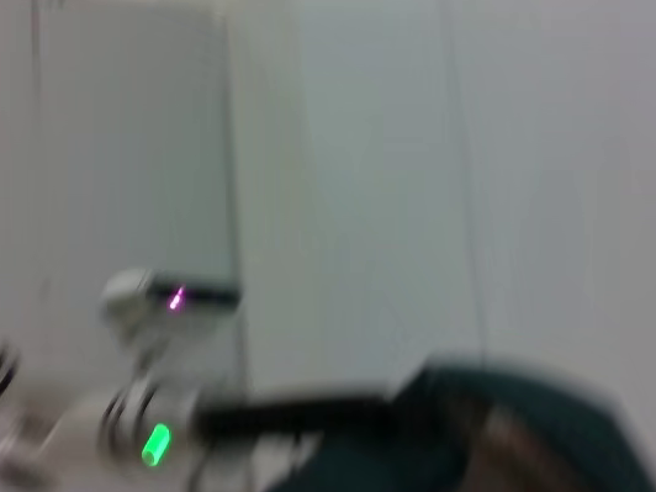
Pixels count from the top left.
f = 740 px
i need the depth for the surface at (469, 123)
The surface at (469, 123) sits about 74.5 cm away.
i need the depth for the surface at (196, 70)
The surface at (196, 70) sits about 138.2 cm away.
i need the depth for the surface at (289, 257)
The surface at (289, 257) sits about 115.3 cm away.
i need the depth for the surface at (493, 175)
The surface at (493, 175) sits about 71.8 cm away.
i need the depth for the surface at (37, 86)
The surface at (37, 86) sits about 130.7 cm away.
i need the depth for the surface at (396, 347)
The surface at (396, 347) sits about 89.2 cm away.
